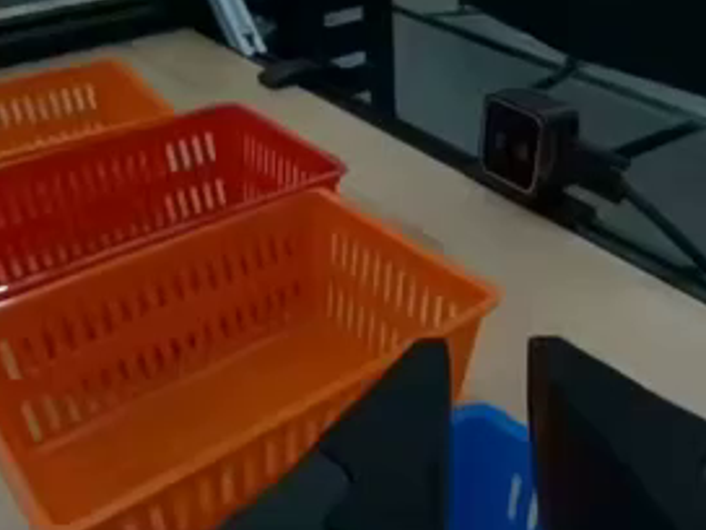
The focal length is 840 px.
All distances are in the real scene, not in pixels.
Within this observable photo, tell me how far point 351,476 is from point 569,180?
1.281ft

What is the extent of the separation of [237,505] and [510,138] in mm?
269

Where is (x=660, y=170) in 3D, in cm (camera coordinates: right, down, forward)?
(71.1, -21.8, 187.7)

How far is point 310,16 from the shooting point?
84.4 cm

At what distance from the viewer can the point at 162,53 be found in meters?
0.709

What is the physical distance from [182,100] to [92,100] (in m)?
0.099

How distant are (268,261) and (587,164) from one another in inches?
7.26

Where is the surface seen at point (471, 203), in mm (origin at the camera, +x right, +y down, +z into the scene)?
(66, -34, 459)

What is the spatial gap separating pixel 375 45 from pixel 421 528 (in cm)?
87.3

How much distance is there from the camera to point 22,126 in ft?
1.659

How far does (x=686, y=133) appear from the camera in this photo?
200.1 cm

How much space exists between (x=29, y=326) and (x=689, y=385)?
0.814 ft

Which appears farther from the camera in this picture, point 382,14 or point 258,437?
point 382,14

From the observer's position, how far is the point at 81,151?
412mm

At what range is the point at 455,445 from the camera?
23.4 cm

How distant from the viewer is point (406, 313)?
0.327 metres

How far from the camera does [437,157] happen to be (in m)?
0.509

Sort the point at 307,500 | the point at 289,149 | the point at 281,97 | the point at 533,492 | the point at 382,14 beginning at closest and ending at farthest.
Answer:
the point at 307,500 → the point at 533,492 → the point at 289,149 → the point at 281,97 → the point at 382,14

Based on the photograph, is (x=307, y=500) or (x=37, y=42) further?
(x=37, y=42)

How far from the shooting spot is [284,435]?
249mm

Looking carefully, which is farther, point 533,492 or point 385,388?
point 533,492

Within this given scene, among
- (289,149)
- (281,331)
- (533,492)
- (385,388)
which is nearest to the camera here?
(385,388)

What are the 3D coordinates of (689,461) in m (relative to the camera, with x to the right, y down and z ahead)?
(0.028, 0.016, 0.068)
